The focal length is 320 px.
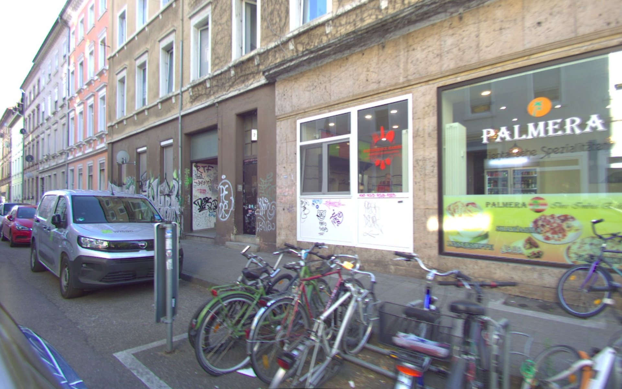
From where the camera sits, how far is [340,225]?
6.77 metres

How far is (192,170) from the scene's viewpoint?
38.5 feet

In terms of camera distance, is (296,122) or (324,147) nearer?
(324,147)

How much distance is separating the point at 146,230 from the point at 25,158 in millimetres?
42954

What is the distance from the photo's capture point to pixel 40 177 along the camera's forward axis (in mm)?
29558

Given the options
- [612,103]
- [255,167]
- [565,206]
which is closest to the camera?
[565,206]

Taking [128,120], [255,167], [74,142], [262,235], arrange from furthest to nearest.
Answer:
[74,142]
[128,120]
[255,167]
[262,235]

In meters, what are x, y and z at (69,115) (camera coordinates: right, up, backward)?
(-16.85, 5.39, -23.02)

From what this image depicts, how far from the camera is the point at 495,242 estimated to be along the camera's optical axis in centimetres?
489

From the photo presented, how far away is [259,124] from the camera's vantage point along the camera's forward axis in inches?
409

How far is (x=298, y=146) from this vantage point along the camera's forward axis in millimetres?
7560

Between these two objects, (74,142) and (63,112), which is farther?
(63,112)

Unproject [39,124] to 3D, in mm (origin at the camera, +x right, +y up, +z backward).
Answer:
(-24633, 6128, -29857)

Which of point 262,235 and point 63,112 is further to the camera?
point 63,112

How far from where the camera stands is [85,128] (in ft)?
66.6

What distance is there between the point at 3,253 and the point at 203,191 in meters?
6.16

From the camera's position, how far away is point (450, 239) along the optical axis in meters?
5.33

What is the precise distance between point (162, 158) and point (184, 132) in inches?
89.7

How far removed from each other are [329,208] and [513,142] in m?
5.64

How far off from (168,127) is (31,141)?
106ft

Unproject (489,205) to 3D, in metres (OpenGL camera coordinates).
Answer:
(2.82, -0.17, -4.96)

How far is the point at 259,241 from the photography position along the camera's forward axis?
8.65 m

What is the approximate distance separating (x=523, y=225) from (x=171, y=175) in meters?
11.7
